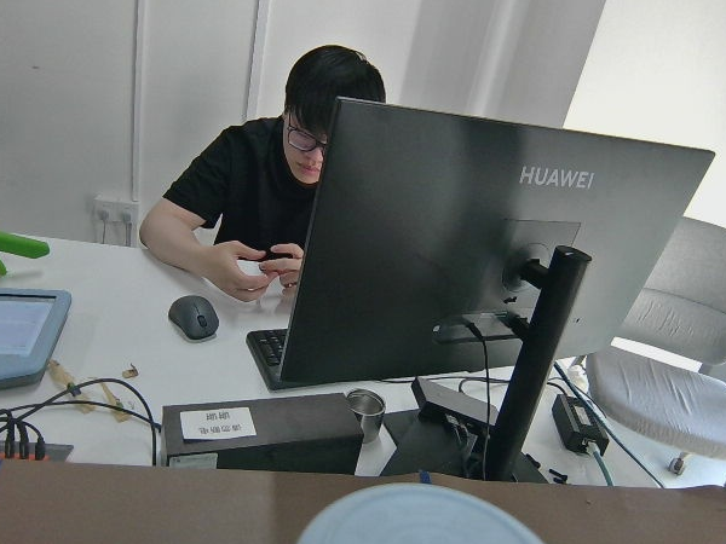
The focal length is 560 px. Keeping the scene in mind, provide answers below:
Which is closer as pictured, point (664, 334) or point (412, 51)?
point (664, 334)

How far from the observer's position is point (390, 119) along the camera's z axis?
0.502 m

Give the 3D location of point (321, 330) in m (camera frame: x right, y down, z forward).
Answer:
(-0.045, 0.063, 0.599)

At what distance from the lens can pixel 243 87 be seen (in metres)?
2.187

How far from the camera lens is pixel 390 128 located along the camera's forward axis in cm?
50.6

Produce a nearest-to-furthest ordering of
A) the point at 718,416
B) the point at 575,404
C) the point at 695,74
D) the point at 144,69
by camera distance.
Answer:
the point at 575,404
the point at 718,416
the point at 695,74
the point at 144,69

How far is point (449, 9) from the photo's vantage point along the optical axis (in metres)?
2.176

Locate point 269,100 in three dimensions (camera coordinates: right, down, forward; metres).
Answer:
(-0.373, -0.681, 2.226)

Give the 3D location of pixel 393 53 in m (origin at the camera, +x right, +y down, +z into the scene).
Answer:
(0.122, -0.865, 2.223)

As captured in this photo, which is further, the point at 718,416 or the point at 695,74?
the point at 695,74

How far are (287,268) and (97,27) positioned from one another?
157.7 cm

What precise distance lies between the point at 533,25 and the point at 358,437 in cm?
165.3

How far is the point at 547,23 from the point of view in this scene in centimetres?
179.3

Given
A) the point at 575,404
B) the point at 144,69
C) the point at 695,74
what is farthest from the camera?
the point at 144,69

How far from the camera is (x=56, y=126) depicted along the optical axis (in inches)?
84.21

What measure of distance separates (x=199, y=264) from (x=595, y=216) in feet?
2.217

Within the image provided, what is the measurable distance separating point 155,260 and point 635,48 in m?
1.480

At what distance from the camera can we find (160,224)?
112.6cm

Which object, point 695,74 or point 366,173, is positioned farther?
point 695,74

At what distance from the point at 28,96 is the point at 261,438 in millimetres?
2028

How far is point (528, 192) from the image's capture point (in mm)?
602

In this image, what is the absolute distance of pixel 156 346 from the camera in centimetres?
85.6

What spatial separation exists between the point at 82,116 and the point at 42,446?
1884mm
